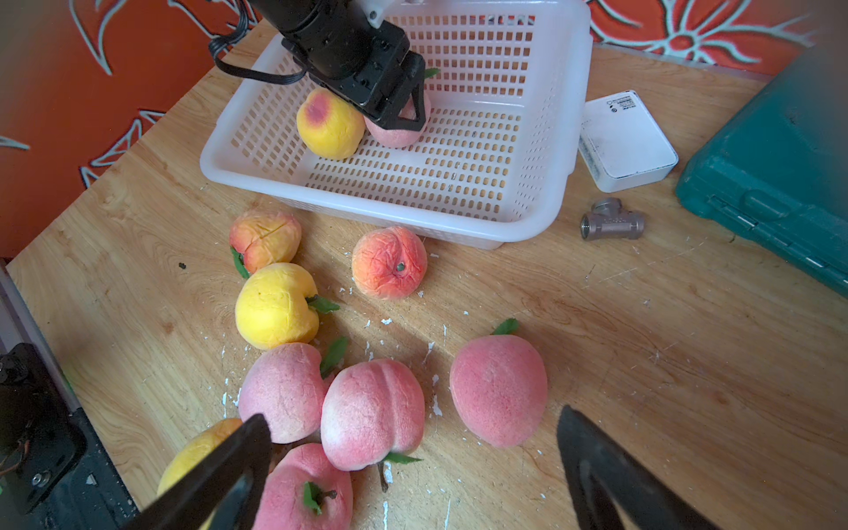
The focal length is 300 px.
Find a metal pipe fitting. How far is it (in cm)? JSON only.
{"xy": [607, 221], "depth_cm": 28.1}
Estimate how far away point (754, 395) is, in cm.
22.9
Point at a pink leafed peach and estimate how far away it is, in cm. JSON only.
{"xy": [390, 255], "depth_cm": 26.4}
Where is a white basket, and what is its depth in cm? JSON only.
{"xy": [472, 186], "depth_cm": 34.6}
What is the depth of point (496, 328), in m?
0.277
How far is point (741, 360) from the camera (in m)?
0.239
